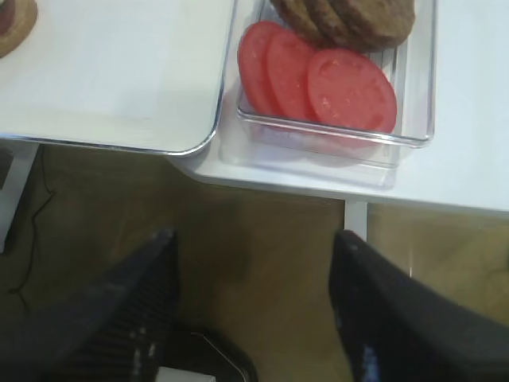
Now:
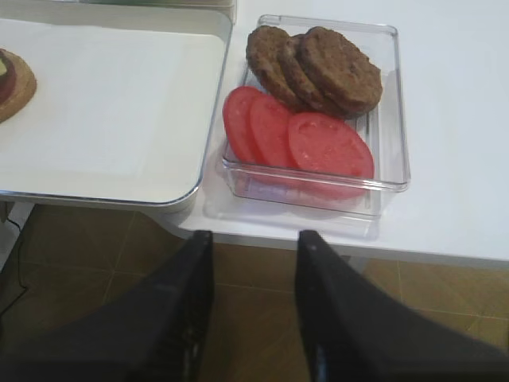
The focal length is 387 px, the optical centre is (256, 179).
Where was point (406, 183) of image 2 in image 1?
[429, 140]
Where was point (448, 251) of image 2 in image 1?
[464, 202]
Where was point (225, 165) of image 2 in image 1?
[239, 115]
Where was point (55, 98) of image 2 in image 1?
[58, 25]
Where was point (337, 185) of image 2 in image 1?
[356, 138]
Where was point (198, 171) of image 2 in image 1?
[212, 114]
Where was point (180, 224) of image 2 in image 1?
[196, 169]
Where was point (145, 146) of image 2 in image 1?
[157, 84]
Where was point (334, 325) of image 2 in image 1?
on the gripper
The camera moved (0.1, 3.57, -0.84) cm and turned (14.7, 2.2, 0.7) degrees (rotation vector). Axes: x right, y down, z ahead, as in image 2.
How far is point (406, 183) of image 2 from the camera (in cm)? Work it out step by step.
Same point in image 1: (429, 140)
Lens distortion: small
Without the rotation = (429, 140) rotated by (-14.7, -2.2, -0.7) degrees = (413, 238)
Disparity in y = 238 - 183 = 55 px
Pixels from centre = 238 - 179 = 59 px
Depth = (focal length * move down - pixels from centre * move ahead) / disparity = (387 * 3.57 - 59 * (-0.84)) / 55 = (1381.59 - (-49.56)) / 55 = 1431.15 / 55 = 26.0 cm
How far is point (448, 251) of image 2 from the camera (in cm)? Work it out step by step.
Same point in image 1: (464, 202)
Lens distortion: small
Without the rotation = (464, 202) rotated by (-14.7, -2.2, -0.7) degrees = (456, 301)
Disparity in y = 301 - 251 = 50 px
Pixels from centre = 301 - 179 = 122 px
Depth = (focal length * move down - pixels from centre * move ahead) / disparity = (387 * 3.57 - 122 * (-0.84)) / 50 = (1381.59 - (-102.48)) / 50 = 1484.07 / 50 = 29.7 cm
